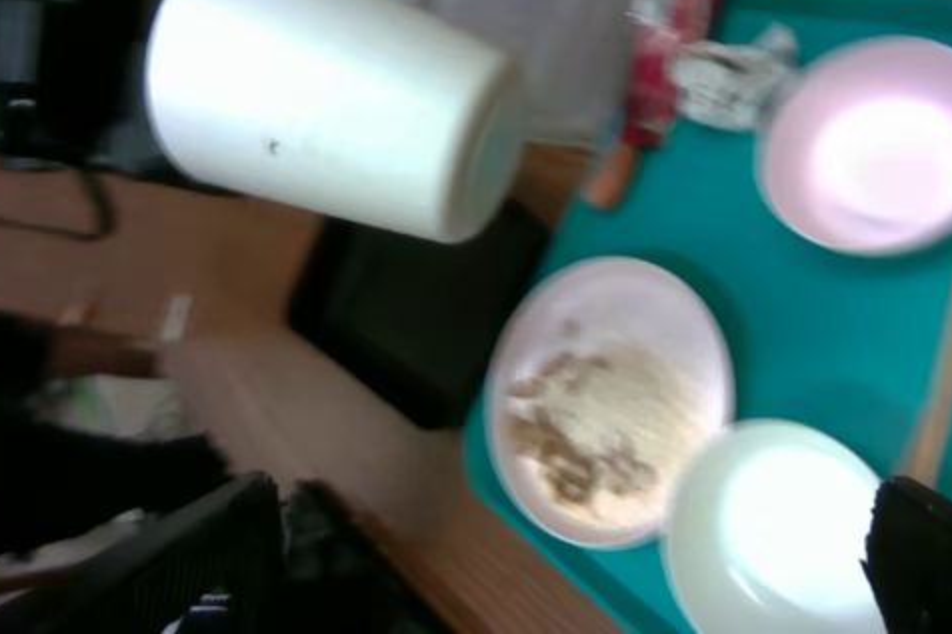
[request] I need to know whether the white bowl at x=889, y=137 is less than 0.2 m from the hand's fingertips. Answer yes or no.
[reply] No
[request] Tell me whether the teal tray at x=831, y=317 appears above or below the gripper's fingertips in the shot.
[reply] In the shot, the teal tray at x=831, y=317 is above the gripper's fingertips.
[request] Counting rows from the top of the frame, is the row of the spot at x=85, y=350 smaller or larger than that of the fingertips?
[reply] The row number is smaller for the spot at x=85, y=350.
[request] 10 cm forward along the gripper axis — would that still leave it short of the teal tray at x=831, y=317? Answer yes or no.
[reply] Yes
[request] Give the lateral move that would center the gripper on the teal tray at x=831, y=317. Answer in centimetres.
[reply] It's 14.6 cm to the right.
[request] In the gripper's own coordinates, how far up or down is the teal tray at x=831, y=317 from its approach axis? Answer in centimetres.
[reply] Shift 10.7 cm down.
